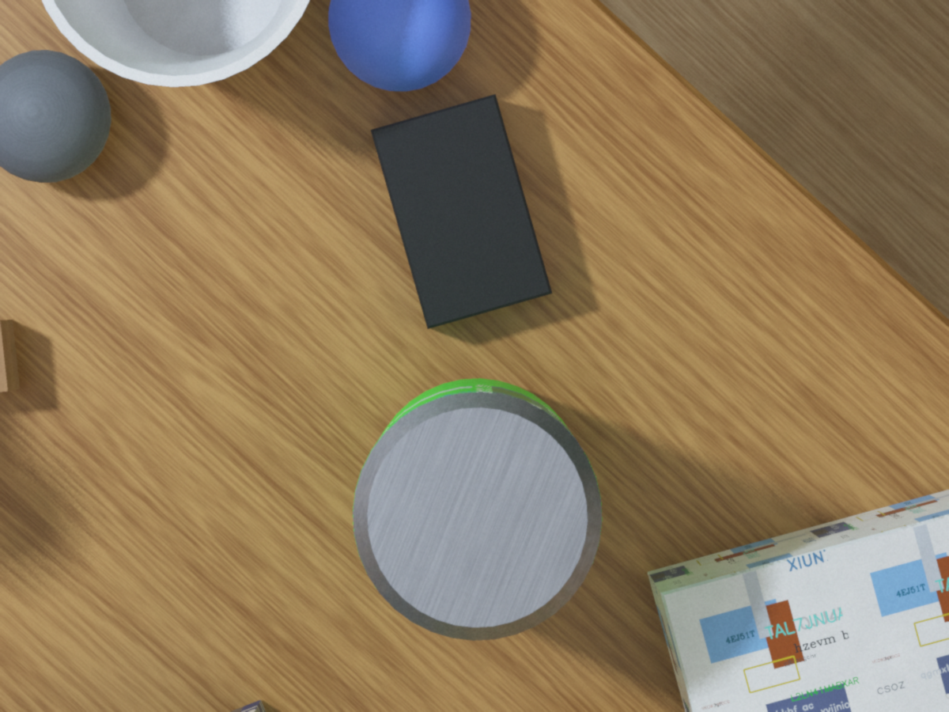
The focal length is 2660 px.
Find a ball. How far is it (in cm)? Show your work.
Location: (399, 39)
Opposite edges: (334, 45), (466, 45)
Size in the image = 466 - 334 = 132 px
True size: about 3.9 cm
Depth = focal length * true size / size in the image = 2660 * 3.9 / 132 = 78.6 cm
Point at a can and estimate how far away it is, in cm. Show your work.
Location: (477, 511)
Opposite edges: (402, 614), (554, 412)
Size in the image = sqrt((554 - 402)^2 + (614 - 412)^2) = 253 px
True size: about 6.7 cm
Depth = focal length * true size / size in the image = 2660 * 6.7 / 253 = 70.4 cm
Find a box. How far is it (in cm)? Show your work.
Location: (461, 211)
Opposite edges: (432, 111), (489, 311)
Size in the image = sqrt((489 - 432)^2 + (311 - 111)^2) = 208 px
True size: about 6.2 cm
Depth = focal length * true size / size in the image = 2660 * 6.2 / 208 = 79.3 cm
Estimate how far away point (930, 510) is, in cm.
78.4
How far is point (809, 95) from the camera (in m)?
1.727
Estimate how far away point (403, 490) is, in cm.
70.1
